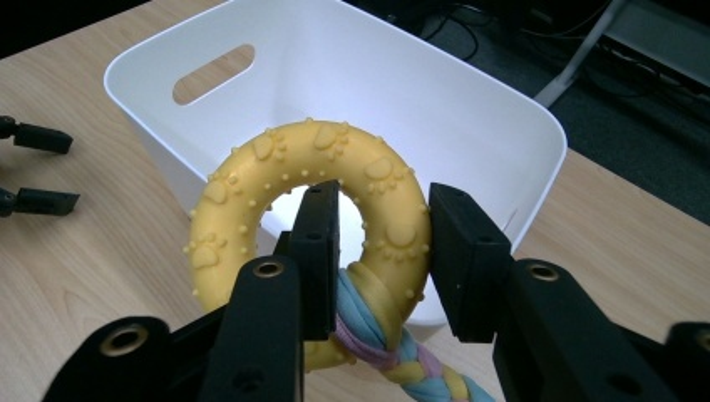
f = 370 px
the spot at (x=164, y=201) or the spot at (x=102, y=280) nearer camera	The spot at (x=102, y=280)
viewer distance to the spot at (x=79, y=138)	15 inches
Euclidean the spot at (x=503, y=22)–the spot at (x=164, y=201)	70 inches
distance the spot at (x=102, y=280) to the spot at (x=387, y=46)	12 inches
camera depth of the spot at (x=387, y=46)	11 inches
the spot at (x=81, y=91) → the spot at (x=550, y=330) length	20 inches
